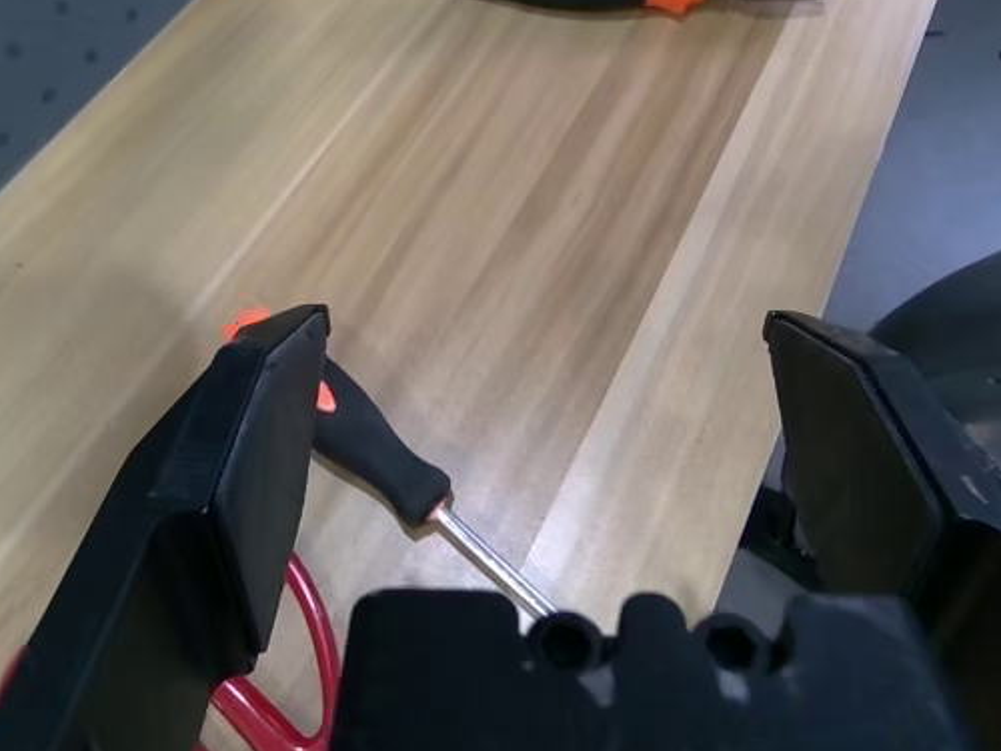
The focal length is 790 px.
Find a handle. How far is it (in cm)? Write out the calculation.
Pixel: (359, 441)
Opposite edges: (345, 469), (390, 425)
Size in pixels = sqrt((390 - 345)^2 + (469 - 425)^2) = 63 px
True size ≈ 1.8 cm
Distance from the camera = focal length * true size / size in pixels = 790 * 1.8 / 63 = 22.6 cm
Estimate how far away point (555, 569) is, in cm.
22.5
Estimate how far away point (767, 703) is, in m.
0.06
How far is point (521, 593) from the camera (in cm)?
22.1
